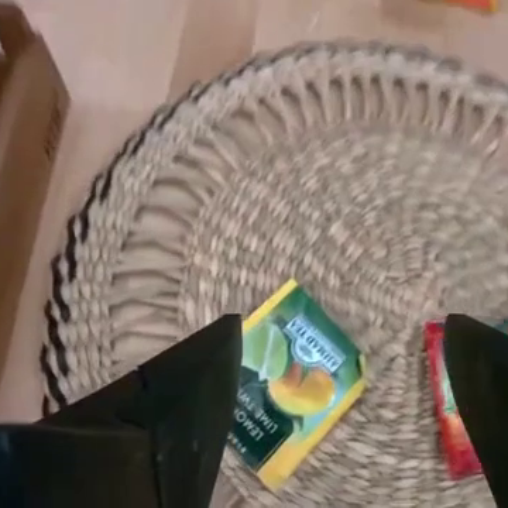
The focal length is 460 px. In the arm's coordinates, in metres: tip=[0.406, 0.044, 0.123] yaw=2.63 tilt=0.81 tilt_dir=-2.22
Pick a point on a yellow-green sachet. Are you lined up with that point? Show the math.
Yellow-green sachet: at (289, 374)
Where the gripper would land if lowered straight down: (290, 408)
Offset right in the picture ≈ -0.001 m
Offset up in the picture ≈ 0.016 m
Picture right, in the arm's axes = (cos(yaw), sin(yaw)) = (cos(2.63), sin(2.63)) = (-0.872, 0.490)
Picture up, in the arm's axes = (-sin(yaw), cos(yaw)) = (-0.490, -0.872)
Move = offset right × picture right + offset up × picture up = -0.001 × (-0.872, 0.490) + 0.016 × (-0.490, -0.872) = (-0.007, -0.014) m
New position = tip + move = (0.406, 0.044) + (-0.007, -0.014) = (0.399, 0.030) m
Distance to move = √((-0.007)² + (-0.014)²) = 0.016 m
Lined up (within 0.02 m)? 0.016 < 0.02, so yes
